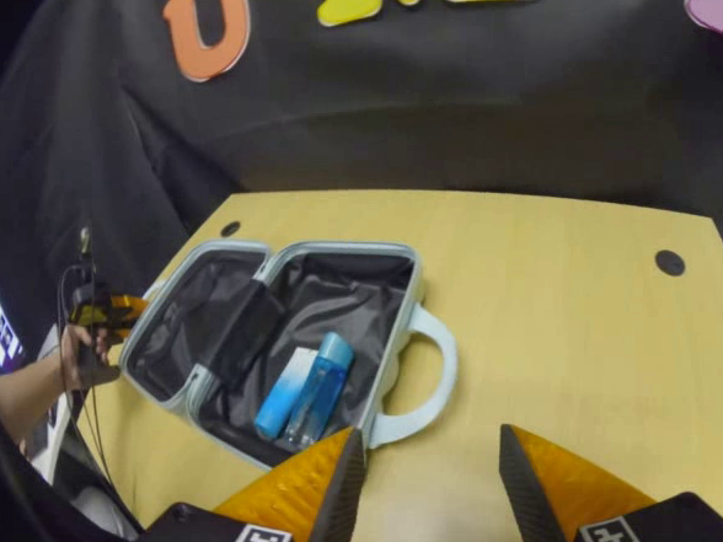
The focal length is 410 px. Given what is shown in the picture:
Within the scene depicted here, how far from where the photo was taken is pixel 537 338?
46.6 centimetres

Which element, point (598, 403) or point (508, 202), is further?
point (508, 202)

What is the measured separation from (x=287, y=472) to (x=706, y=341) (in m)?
0.532

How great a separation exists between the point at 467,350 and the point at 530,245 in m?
0.236

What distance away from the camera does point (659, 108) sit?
0.491 m

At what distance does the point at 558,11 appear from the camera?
45.1 cm

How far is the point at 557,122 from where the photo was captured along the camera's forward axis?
0.596 meters

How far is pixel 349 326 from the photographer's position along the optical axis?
1.730 feet

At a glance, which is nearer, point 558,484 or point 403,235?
point 558,484

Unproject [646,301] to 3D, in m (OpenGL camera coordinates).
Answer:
(0.383, -0.039, -0.450)

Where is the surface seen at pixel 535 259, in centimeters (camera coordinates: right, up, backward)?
(25.9, 2.3, -56.8)

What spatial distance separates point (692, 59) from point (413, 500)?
81.9 centimetres

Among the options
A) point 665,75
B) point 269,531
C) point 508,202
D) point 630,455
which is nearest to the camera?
point 269,531

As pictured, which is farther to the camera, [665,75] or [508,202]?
[508,202]

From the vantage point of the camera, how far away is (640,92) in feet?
1.607

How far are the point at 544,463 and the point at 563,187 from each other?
2.332 ft

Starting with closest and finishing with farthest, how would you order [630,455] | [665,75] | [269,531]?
1. [269,531]
2. [630,455]
3. [665,75]

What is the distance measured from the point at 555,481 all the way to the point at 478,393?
36.4cm

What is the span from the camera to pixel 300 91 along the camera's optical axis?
2.327ft

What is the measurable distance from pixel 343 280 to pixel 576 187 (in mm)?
475

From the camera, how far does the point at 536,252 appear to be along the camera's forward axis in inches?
22.82

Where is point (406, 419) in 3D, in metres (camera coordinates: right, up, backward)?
(0.046, -0.181, -0.408)

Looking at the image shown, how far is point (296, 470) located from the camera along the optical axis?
0.115m
